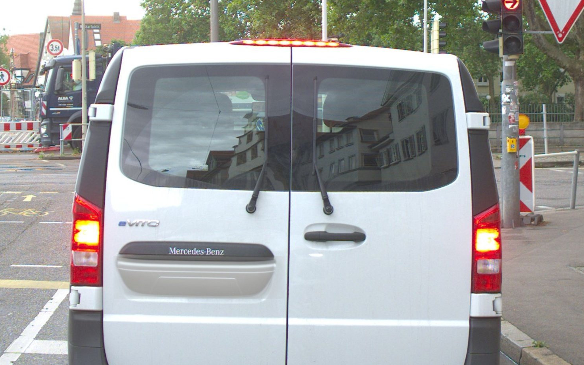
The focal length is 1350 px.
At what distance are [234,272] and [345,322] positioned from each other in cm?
49

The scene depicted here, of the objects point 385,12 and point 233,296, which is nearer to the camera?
point 233,296

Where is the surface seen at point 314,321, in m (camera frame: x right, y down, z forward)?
(0.09, 0.55, 5.44)

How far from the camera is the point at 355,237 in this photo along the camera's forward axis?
5454 millimetres

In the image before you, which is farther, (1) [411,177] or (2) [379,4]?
(2) [379,4]

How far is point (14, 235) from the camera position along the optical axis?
16.5 m

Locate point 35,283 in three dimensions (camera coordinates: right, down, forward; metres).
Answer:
(-2.30, 0.90, 12.14)

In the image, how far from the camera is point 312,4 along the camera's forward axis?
4769 cm

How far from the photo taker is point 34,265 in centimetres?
1344

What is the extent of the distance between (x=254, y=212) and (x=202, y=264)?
0.29m

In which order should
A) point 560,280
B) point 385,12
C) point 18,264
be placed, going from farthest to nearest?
point 385,12, point 18,264, point 560,280

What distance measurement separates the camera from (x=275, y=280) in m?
5.44

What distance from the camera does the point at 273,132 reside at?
17.8 feet

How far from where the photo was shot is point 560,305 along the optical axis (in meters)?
10.7

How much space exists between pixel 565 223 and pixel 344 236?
13705 mm

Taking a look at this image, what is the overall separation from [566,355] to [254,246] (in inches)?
146

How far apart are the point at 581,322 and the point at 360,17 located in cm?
4291

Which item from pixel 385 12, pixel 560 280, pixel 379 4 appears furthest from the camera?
pixel 379 4

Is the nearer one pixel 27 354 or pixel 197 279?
pixel 197 279

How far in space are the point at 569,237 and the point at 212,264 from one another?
38.9ft

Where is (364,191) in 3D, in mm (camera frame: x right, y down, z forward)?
(287, 34, 5393)

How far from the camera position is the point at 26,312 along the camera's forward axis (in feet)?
34.7

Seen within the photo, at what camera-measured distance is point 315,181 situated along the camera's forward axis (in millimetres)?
5424
